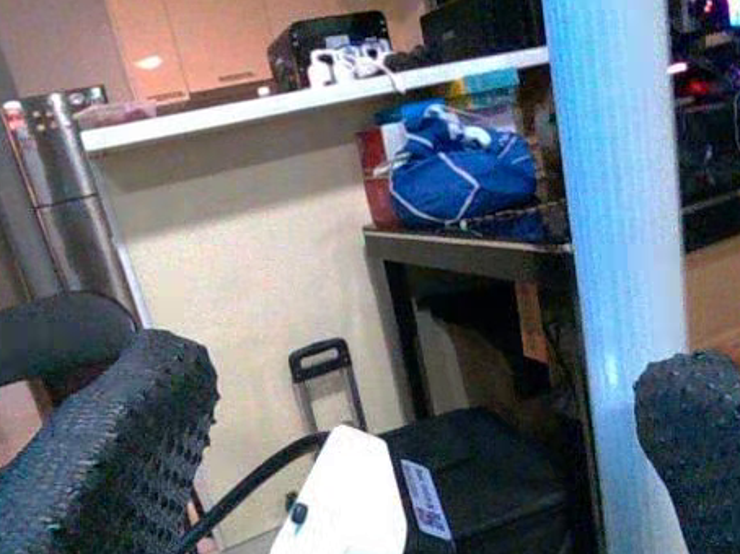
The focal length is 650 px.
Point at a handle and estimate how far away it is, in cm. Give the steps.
Pixel: (303, 372)
Endpoints: (290, 368), (347, 349)
Apparent span = √((347 − 290)² + (368 − 349)²) = 60 px
Actual span ≈ 14.7 cm
Depth = focal length × actual span / apparent span = 650 × 14.7 / 60 = 159.2 cm
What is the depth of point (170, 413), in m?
0.085
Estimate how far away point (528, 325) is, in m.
1.247
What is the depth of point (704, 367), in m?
0.093
